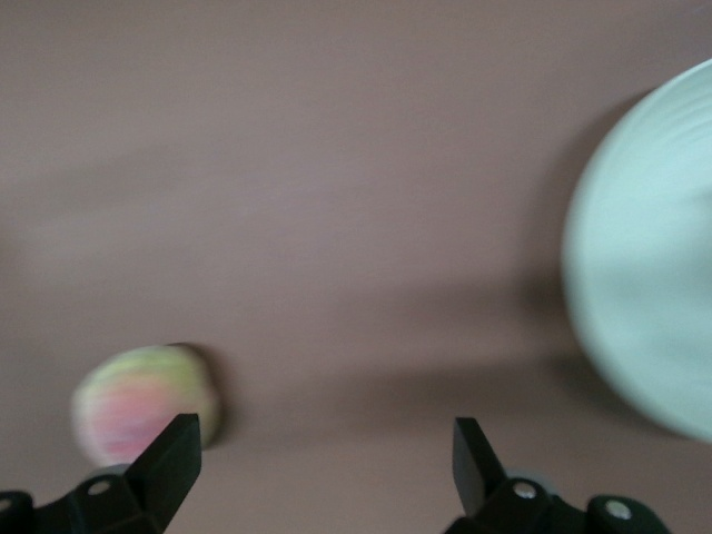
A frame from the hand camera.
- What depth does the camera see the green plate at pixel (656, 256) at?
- 26.3 cm
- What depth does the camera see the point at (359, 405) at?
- 29.6 cm
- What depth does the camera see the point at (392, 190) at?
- 28.4 cm
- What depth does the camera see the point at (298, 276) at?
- 29.5 cm
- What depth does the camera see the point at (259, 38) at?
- 28.7 cm
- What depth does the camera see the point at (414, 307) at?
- 28.7 cm
